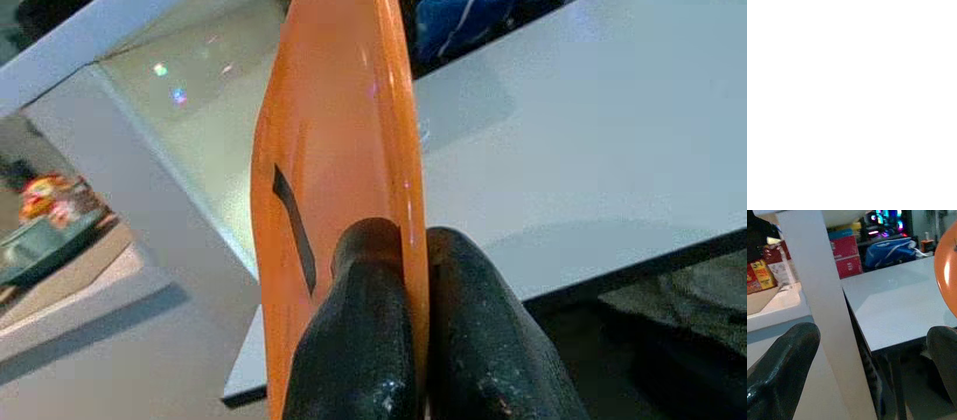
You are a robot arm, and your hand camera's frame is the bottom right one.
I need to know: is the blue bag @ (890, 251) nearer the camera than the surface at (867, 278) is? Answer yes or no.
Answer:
No
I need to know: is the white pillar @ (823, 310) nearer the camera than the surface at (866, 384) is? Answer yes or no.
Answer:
Yes
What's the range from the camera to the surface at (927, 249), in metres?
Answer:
1.054 m or so.
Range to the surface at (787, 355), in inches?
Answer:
Around 2.6 in.
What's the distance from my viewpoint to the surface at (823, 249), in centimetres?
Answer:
It's about 39.0 cm away.
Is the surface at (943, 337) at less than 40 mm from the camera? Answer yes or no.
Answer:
No
